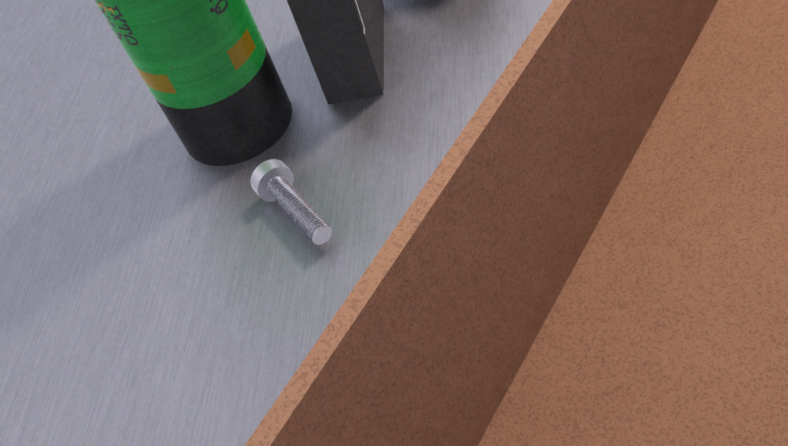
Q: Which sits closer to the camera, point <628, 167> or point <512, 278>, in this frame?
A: Point <512, 278>
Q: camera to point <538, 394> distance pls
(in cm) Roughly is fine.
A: 29 centimeters
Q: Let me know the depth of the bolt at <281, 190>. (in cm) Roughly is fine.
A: 36 centimeters
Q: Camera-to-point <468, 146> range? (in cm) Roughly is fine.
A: 21 centimeters
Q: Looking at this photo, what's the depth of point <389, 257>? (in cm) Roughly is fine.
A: 19 centimeters
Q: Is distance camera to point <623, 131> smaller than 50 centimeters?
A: Yes
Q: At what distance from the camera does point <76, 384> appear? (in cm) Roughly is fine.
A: 34 centimeters
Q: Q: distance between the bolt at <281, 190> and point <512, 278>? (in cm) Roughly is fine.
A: 14 centimeters
